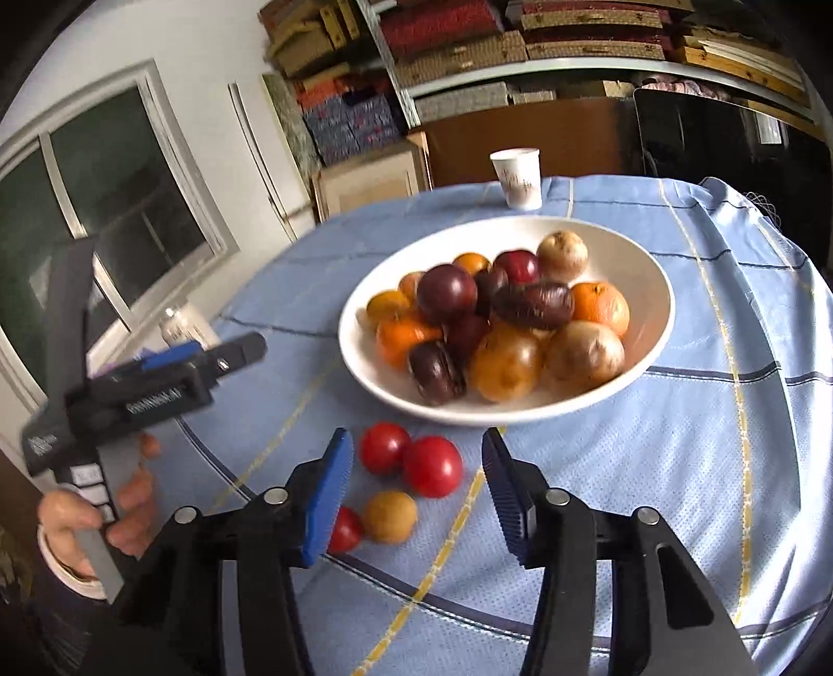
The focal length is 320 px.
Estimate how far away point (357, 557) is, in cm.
14.3
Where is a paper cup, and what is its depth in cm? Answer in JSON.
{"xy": [516, 165], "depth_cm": 36.7}
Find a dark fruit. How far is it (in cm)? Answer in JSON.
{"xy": [446, 291], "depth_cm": 18.4}
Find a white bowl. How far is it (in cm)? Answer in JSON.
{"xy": [620, 261], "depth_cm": 22.4}
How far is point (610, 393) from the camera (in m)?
0.131
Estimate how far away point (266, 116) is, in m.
1.126
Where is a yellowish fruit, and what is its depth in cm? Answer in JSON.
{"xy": [389, 517], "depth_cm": 13.7}
